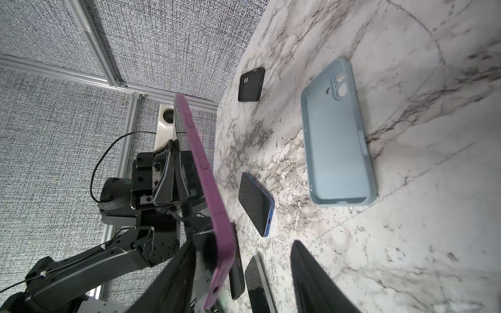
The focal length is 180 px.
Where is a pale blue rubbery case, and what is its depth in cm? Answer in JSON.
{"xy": [341, 181], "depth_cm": 18.4}
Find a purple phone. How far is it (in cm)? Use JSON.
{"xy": [221, 225], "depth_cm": 7.2}
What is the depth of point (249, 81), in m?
0.47
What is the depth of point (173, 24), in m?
0.55
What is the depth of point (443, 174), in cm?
11.5
